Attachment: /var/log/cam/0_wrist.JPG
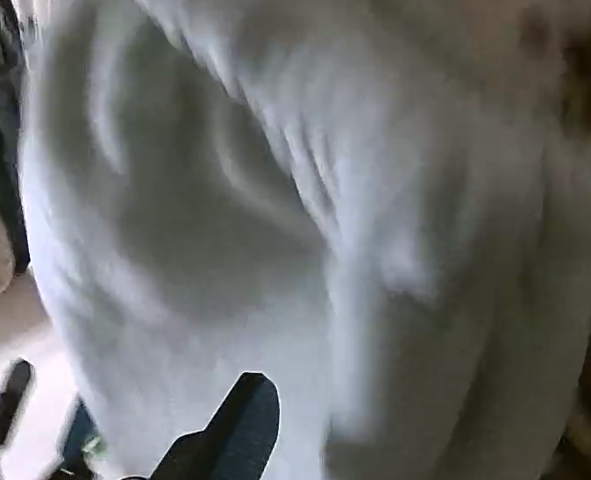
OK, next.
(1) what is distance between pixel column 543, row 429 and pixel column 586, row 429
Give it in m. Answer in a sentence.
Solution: They're about 0.057 meters apart.
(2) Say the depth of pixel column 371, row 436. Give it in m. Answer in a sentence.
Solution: It's 0.133 meters away.
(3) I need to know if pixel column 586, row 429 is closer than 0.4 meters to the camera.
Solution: Yes
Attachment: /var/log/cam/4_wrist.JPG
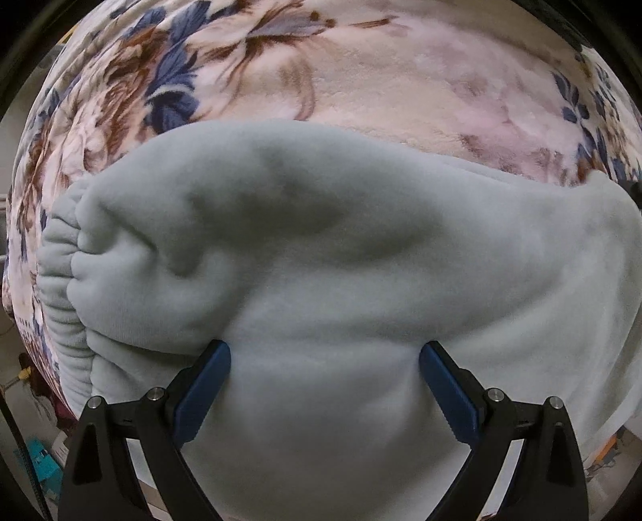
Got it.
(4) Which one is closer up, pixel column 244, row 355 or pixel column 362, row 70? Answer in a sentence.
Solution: Pixel column 244, row 355 is nearer.
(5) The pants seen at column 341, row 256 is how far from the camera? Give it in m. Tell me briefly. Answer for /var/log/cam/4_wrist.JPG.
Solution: About 0.103 meters.
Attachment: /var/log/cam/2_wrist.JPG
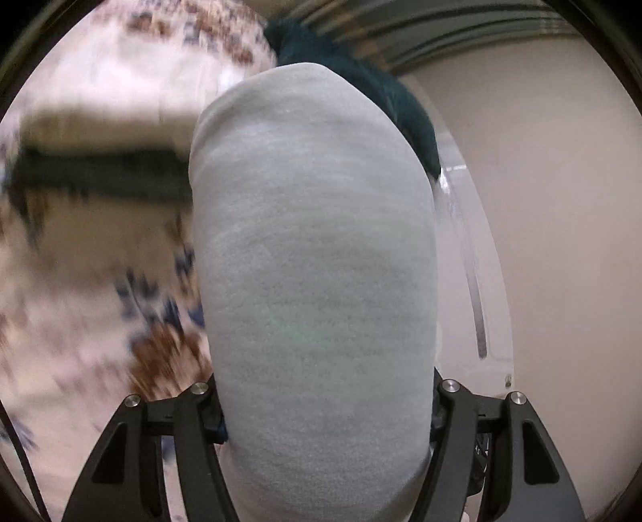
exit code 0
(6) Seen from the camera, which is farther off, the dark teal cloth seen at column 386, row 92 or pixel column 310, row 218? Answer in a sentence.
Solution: The dark teal cloth seen at column 386, row 92 is deeper.
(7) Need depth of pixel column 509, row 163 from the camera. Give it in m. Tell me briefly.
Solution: 0.734 meters.
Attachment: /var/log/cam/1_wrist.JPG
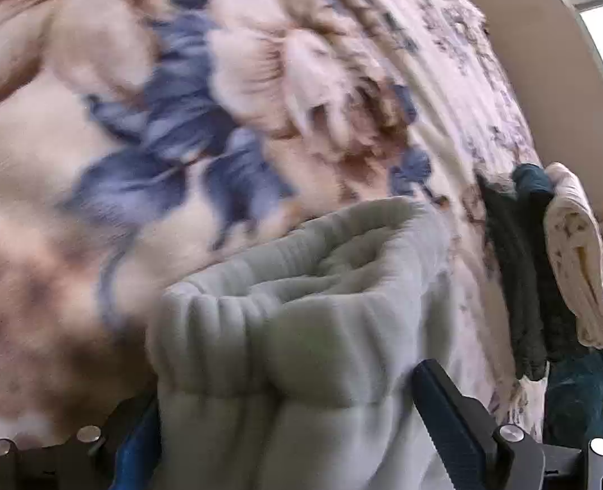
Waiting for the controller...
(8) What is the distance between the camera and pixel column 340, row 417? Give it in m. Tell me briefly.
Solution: Estimated at 0.083 meters.
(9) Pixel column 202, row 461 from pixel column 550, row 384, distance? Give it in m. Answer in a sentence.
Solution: My estimate is 0.904 meters.
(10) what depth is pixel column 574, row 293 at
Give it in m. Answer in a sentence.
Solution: The camera is 0.333 meters from pixel column 574, row 293.
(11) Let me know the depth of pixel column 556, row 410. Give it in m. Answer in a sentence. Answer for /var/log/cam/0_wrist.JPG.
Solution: I'd say 0.134 meters.
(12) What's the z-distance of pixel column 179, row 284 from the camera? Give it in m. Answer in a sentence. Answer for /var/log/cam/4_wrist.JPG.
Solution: It's 0.094 meters away.
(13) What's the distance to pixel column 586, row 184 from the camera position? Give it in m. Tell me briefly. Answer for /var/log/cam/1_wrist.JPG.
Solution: 1.118 meters from the camera.
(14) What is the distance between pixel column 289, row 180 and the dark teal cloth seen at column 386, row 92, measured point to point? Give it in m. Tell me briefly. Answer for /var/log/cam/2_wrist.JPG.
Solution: Roughly 0.849 meters.
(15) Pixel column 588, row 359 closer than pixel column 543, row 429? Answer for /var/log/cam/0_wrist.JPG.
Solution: No
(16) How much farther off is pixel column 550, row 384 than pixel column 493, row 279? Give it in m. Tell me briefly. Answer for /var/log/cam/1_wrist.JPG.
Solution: By about 0.272 meters.
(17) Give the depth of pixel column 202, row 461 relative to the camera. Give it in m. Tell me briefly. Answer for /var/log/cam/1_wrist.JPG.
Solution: About 0.080 meters.
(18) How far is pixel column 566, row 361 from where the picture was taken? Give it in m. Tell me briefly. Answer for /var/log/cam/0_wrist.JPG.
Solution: Estimated at 0.131 meters.
